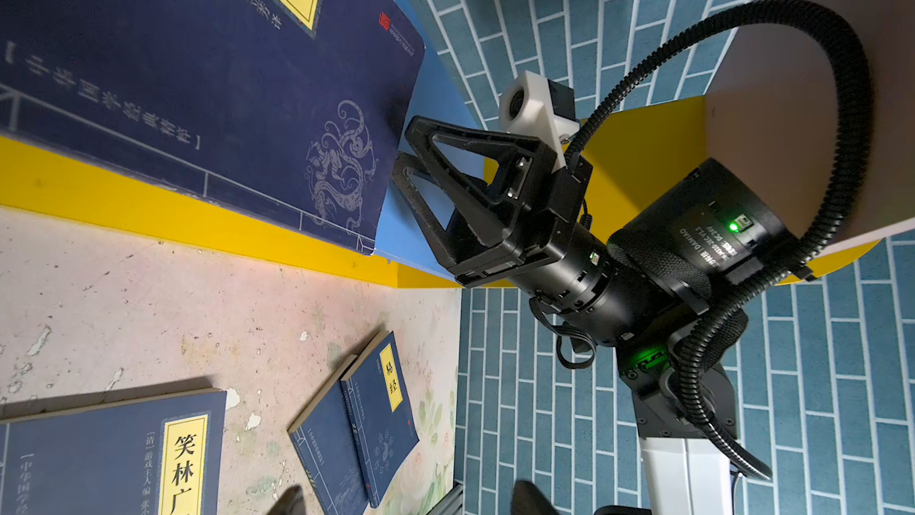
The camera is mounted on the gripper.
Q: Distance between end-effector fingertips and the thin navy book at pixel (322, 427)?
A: around 0.333 m
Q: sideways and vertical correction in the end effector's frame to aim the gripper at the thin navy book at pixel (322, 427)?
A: left by 0.093 m; down by 0.217 m
